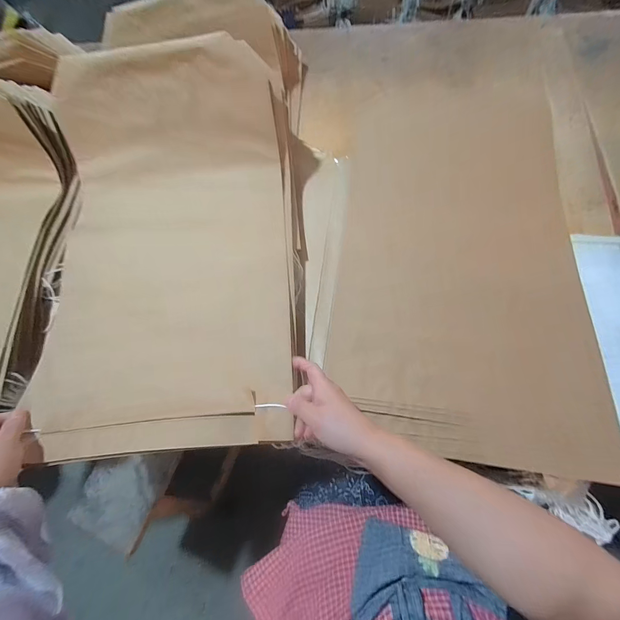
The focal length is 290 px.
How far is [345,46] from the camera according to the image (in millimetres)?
787

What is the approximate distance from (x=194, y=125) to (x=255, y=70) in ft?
0.427

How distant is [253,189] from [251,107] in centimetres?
12.6

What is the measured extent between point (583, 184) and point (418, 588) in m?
0.700

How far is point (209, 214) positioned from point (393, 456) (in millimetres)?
464

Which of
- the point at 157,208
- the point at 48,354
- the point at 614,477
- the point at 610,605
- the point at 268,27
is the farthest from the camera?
the point at 268,27

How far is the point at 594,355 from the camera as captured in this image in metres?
0.408

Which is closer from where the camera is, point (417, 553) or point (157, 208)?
point (417, 553)

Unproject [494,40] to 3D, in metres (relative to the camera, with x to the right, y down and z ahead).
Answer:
(0.449, -0.655, 0.709)

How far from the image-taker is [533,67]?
672 mm

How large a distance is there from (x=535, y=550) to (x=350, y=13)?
2.419m

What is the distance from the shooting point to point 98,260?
48.4cm

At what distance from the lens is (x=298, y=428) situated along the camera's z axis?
1.171ft

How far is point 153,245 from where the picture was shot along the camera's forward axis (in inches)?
19.66

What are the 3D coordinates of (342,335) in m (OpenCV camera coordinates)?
(0.051, 0.041, 0.458)

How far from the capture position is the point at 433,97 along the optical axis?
686mm

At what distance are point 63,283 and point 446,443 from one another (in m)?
0.622

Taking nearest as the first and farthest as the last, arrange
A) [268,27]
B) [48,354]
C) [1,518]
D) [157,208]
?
[1,518], [48,354], [157,208], [268,27]

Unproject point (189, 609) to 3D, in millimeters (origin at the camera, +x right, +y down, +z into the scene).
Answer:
(-372, 924, 901)

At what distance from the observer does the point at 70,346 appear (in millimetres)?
442

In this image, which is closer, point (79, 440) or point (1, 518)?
point (1, 518)

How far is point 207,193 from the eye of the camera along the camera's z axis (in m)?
0.515
